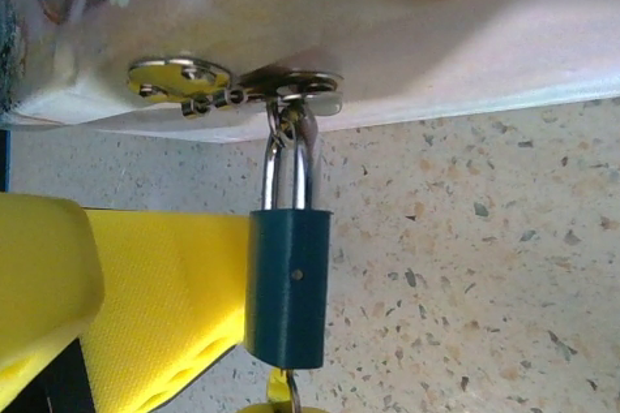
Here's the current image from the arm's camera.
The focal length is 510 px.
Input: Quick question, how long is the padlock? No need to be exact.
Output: Approximately 4 centimeters
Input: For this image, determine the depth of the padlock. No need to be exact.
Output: Approximately 8 centimeters
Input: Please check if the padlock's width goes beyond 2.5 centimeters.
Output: No
